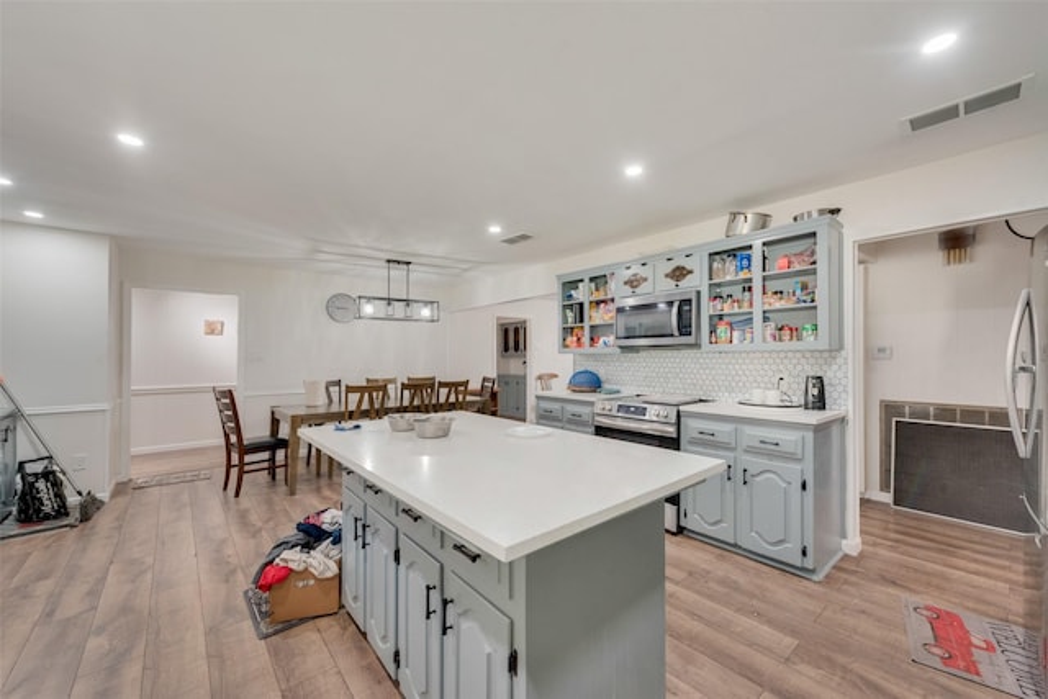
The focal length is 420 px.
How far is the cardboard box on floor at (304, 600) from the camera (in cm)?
210.9
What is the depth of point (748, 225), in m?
3.06
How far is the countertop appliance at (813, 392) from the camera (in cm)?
285.3
